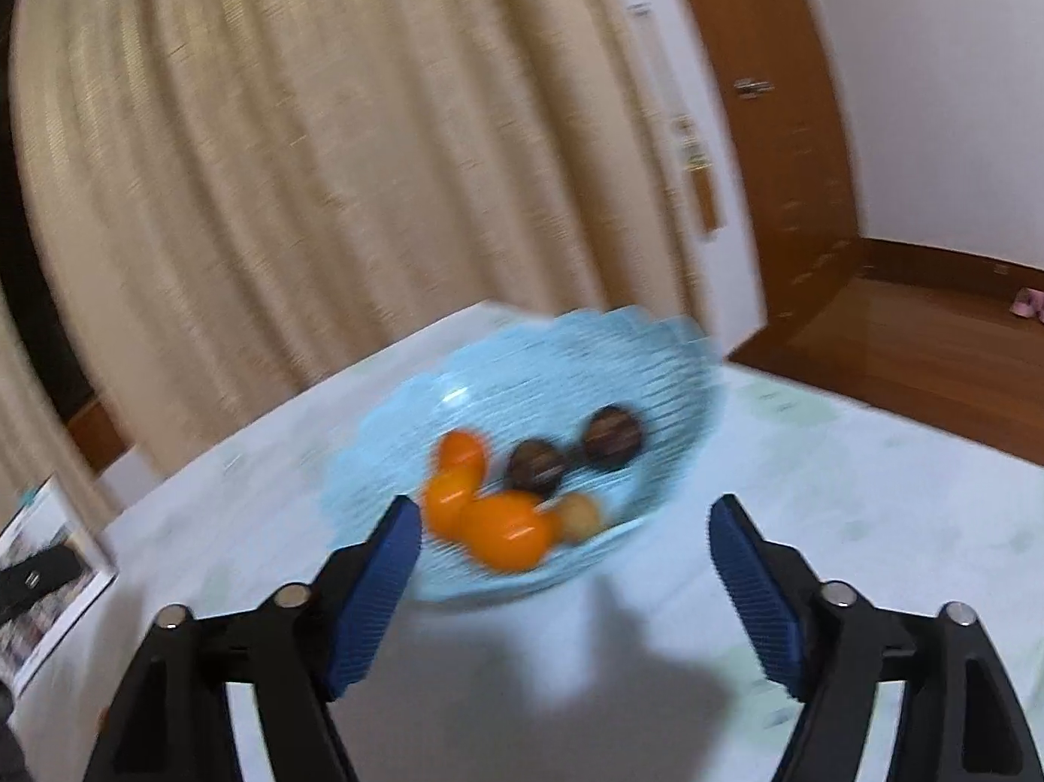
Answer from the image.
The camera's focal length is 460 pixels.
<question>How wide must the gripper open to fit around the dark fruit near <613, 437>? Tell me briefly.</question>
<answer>Something like 1.4 inches.</answer>
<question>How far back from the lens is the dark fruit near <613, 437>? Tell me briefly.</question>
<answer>It's about 9.5 inches away.</answer>
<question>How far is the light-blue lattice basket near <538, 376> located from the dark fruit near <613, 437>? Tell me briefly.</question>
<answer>Around 3.8 inches.</answer>
